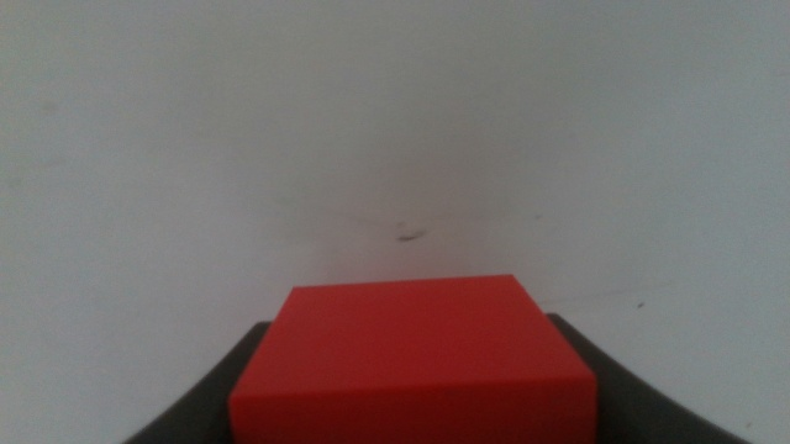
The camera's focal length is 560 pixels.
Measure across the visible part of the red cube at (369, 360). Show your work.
Physical span: about 5.5 cm
Opposite edges: (251, 360), (580, 360)
Span in the image = 580 - 251 = 329 px
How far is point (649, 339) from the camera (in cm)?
15.9
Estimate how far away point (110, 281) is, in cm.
13.7
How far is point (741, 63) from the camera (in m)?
0.149
